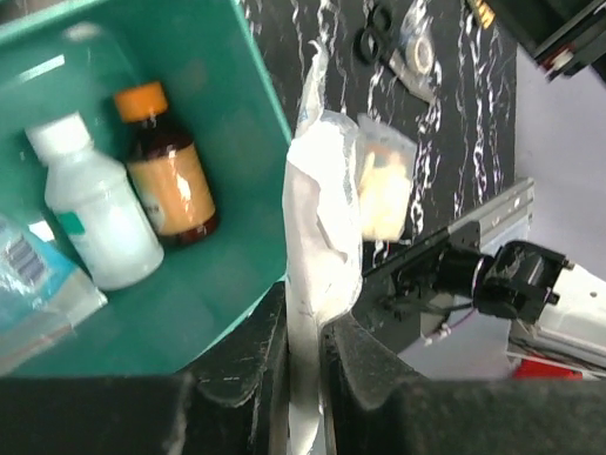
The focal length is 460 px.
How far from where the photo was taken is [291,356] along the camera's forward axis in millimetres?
112

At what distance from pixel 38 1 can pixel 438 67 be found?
463 mm

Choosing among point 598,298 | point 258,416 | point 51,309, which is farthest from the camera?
point 598,298

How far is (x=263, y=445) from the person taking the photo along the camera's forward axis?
0.07 m

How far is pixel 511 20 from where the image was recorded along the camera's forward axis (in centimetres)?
26.6

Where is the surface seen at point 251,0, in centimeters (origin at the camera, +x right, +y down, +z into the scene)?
(-3.9, -17.3, 35.1)

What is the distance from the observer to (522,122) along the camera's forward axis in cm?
72.2

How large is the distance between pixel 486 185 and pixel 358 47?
0.34 metres

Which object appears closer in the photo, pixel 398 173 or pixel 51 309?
pixel 51 309

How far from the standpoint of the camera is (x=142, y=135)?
27.6 cm

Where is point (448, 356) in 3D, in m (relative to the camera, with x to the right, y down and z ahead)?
(0.214, 0.190, 0.673)

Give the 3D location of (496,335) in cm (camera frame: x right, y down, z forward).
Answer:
(33.2, 18.6, 78.2)

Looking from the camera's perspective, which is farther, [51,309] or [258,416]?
[51,309]

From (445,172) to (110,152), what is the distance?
1.380 feet

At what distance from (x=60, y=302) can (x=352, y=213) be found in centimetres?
22.7

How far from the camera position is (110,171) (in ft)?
0.86

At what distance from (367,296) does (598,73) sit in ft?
1.03

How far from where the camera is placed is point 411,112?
51.3 cm

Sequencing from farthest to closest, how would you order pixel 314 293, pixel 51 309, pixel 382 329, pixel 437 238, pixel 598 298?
pixel 437 238
pixel 382 329
pixel 598 298
pixel 51 309
pixel 314 293

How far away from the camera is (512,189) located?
28.69 inches

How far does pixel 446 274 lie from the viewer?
57.2cm

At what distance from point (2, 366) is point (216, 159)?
16.5 cm

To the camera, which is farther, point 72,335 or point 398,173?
point 398,173
